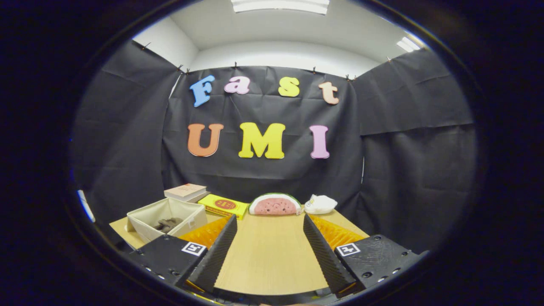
What depth would a depth sensor at the camera report for the smooth wood-look table at (x=272, y=255)? -> Its depth is about 0.353 metres.
What depth would a depth sensor at the camera report for the spot at (x=217, y=148)? -> Its depth is about 1.044 metres.
What depth would a depth sensor at the camera report for the spot at (x=270, y=254)? -> Its depth is about 0.358 metres.
What depth would a depth sensor at the camera report for the spot at (x=293, y=152)? -> Its depth is about 1.078 metres.
What depth would a depth sensor at the camera report for the spot at (x=270, y=226)? -> Its depth is about 0.588 metres.
What depth would a depth sensor at the camera report for the spot at (x=260, y=250)? -> Its depth is about 0.377 metres.
Tell me the distance between the spot at (x=260, y=69) and the smooth wood-look table at (x=272, y=255). -> I get 1.590 metres.
Where along the depth axis is the spot at (x=260, y=69), counting from the camera? -> Looks like 1.111 metres.
